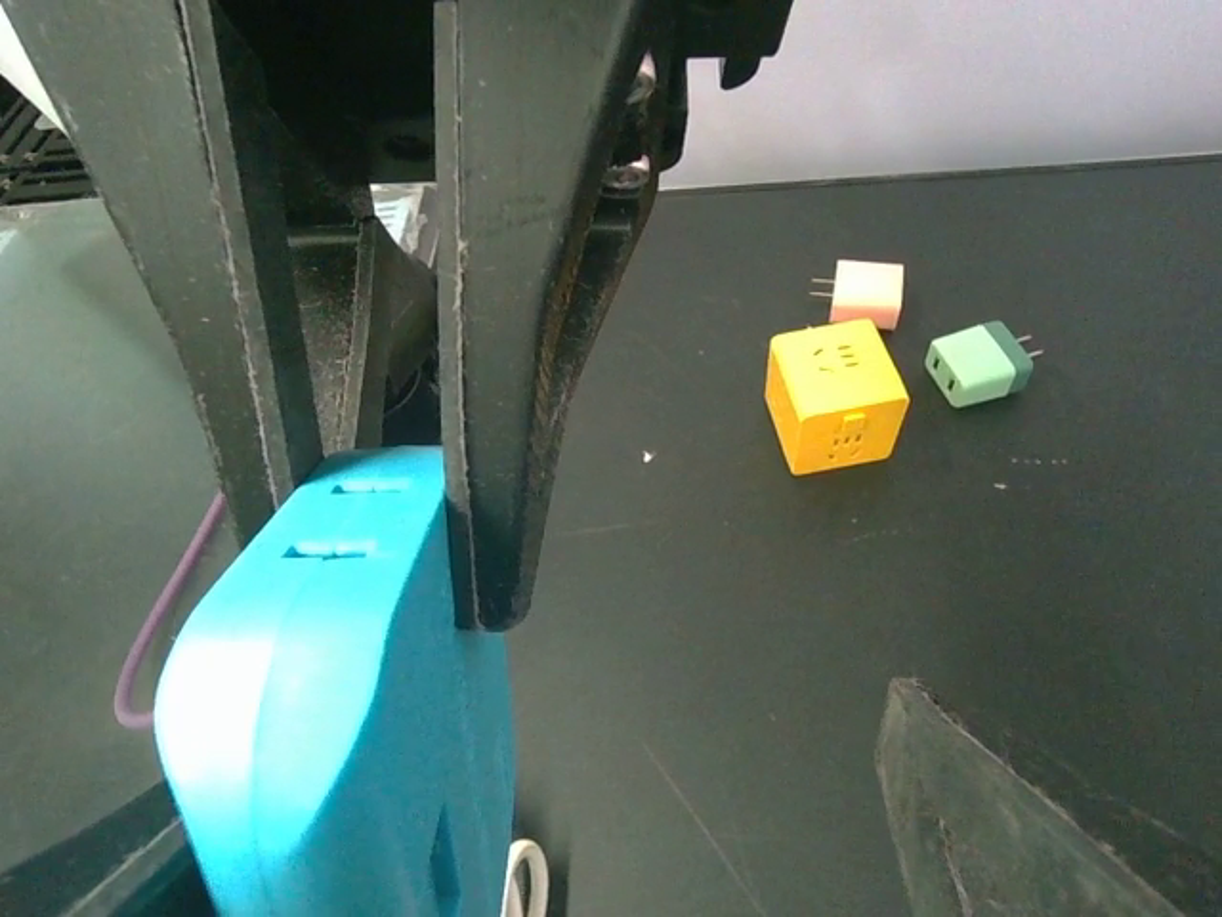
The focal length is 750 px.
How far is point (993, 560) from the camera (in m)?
0.394
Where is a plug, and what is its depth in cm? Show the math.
Position in the image: (978, 363)
Endpoints: (973, 328), (996, 398)
Size in the image = √((996 − 973)² + (398 − 328)²) = 74 px
Real size ≈ 4.5 cm
Distance from the camera = focal length × real size ÷ size in the image = 750 × 4.5 ÷ 74 = 45.6 cm
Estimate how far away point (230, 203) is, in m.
0.073
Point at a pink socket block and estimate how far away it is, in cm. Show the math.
Position in the image: (867, 291)
Endpoints: (832, 290), (902, 297)
Size in the image = √((902 − 832)² + (297 − 290)²) = 70 px
Real size ≈ 4.4 cm
Distance from the camera = focal length × real size ÷ size in the image = 750 × 4.4 ÷ 70 = 47.1 cm
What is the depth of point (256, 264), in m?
0.075
